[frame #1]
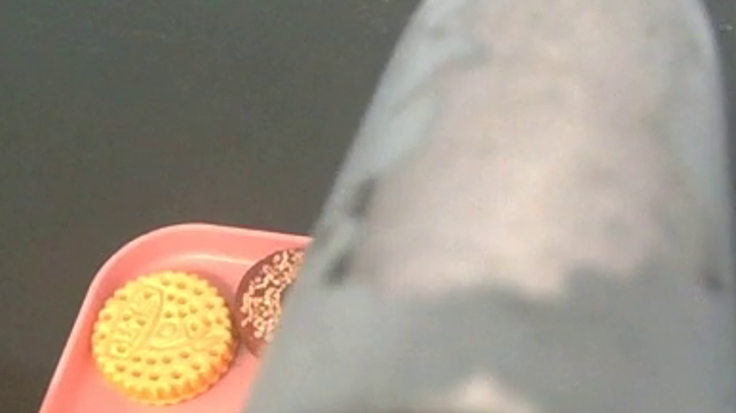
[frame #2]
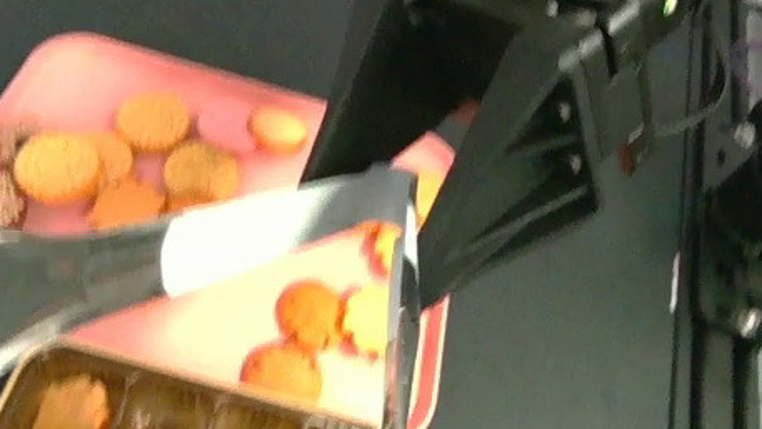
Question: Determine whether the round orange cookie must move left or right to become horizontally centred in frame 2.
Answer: right

